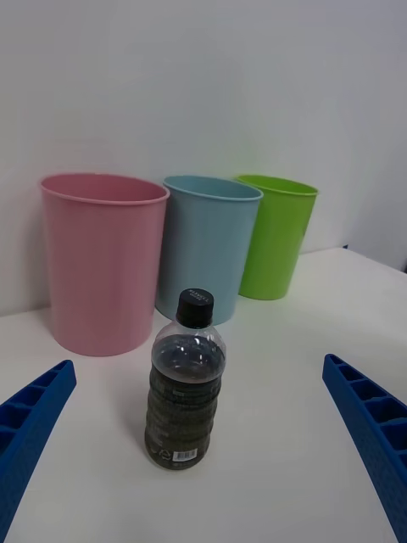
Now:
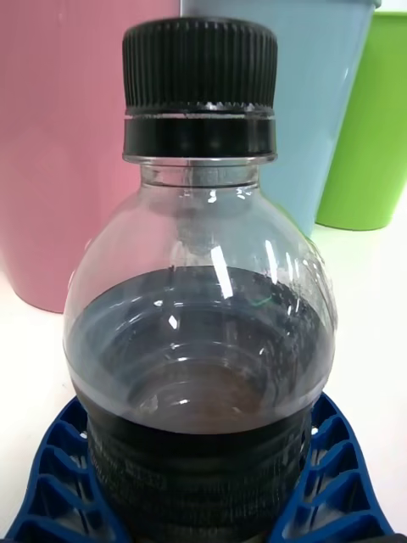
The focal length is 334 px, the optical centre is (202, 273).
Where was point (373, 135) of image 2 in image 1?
[271, 246]
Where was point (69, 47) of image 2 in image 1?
[121, 233]
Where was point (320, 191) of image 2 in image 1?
[240, 280]
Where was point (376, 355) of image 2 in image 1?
[266, 375]
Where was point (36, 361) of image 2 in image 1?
[84, 383]
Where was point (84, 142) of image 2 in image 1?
[120, 270]
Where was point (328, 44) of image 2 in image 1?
[238, 216]
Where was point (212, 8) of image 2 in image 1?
[181, 197]
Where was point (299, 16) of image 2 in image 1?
[223, 206]
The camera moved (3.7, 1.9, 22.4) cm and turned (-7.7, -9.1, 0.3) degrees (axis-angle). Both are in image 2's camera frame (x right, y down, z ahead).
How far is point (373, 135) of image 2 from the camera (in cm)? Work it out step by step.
Match in image 1: (271, 246)
Lens distortion: small
Without the rotation = (271, 246) rotated by (7.7, 9.1, -0.3) degrees = (331, 197)
Parallax in y = 197 - 135 = 62 px
Pixels from centre = 197 - 273 = -76 px
Depth = (focal length · move down - pixels from centre · move ahead) / parallax = (334 · 1.9 - (-76) · 22.4) / 62 = (634.6 - (-1702.4)) / 62 = 2337 / 62 = 37.7 cm
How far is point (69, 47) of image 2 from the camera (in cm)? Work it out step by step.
Match in image 1: (121, 233)
Lens distortion: small
Without the rotation = (121, 233) rotated by (7.7, 9.1, -0.3) degrees = (174, 188)
Parallax in y = 188 - 47 = 141 px
Pixels from centre = 188 - 273 = -85 px
Depth = (focal length · move down - pixels from centre · move ahead) / parallax = (334 · 1.9 - (-85) · 22.4) / 141 = (634.6 - (-1904)) / 141 = 2538.6 / 141 = 18.0 cm
